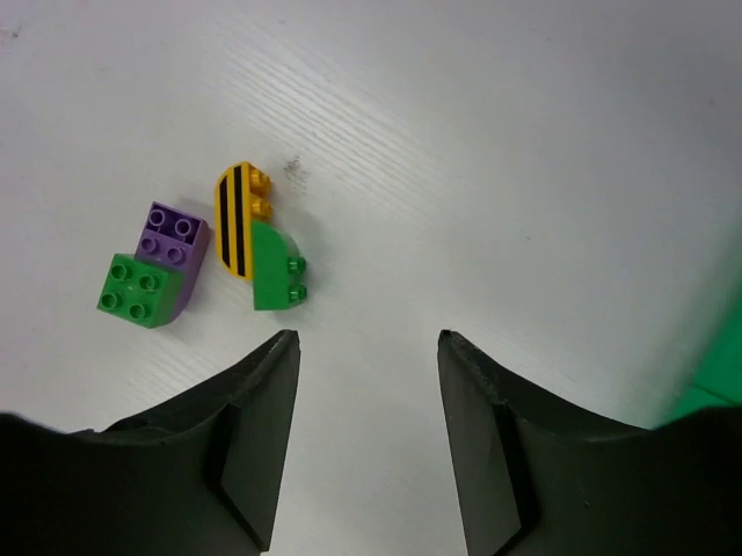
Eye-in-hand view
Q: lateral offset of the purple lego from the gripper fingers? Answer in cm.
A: Something like 10.8 cm left.
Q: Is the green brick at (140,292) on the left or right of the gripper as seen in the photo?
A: From what I can see, left.
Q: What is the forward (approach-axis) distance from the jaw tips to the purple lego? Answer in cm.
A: It's 9.8 cm.
